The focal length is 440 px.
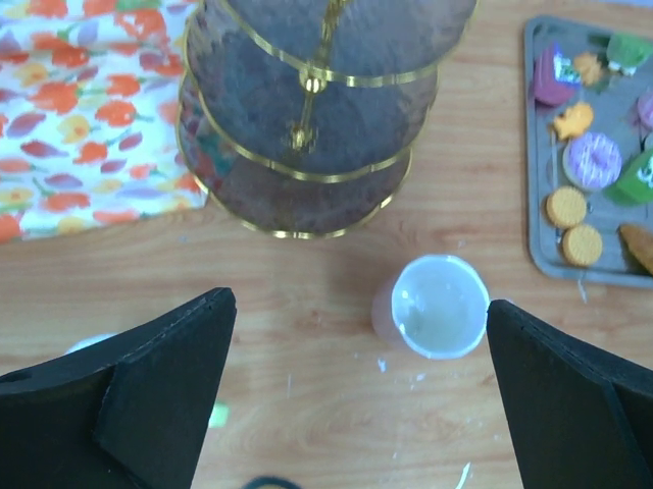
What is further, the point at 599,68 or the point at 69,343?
the point at 599,68

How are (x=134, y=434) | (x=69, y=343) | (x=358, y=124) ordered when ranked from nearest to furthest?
(x=134, y=434), (x=358, y=124), (x=69, y=343)

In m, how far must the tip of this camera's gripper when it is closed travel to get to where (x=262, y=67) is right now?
0.182

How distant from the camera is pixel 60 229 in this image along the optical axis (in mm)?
403

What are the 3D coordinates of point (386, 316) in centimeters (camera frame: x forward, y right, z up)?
(36.3, 5.0, -6.0)

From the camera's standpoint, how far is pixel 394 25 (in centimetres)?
24.2

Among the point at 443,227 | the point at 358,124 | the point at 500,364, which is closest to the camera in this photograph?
the point at 500,364

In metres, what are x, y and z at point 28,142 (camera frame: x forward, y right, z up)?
(0.439, -0.283, 0.097)

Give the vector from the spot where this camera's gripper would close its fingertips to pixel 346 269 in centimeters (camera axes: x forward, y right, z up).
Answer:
(30.7, 1.0, -0.6)

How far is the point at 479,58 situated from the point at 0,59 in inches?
20.32

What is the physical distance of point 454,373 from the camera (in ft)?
1.461

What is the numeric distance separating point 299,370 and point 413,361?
116mm

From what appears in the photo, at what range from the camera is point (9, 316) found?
40.7 centimetres

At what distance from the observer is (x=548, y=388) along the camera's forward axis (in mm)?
94

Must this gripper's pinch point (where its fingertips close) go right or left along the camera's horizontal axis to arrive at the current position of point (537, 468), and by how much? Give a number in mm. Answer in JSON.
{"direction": "right", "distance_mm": 39}

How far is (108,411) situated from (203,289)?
14.28 inches

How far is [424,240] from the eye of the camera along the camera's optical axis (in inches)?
18.66

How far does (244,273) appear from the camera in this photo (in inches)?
17.39

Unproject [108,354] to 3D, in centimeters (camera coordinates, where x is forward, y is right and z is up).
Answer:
(9.1, -4.3, -2.2)

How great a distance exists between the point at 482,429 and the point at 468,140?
1.056 feet

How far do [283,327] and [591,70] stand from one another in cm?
50.7

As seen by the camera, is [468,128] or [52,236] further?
[468,128]

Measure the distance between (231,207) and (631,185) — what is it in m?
0.467

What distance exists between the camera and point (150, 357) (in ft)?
0.309

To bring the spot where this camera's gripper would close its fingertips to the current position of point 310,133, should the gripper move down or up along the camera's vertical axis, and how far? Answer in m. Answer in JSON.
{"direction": "up", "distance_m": 0.096}

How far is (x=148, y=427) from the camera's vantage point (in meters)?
0.094

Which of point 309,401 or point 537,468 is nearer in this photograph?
point 537,468
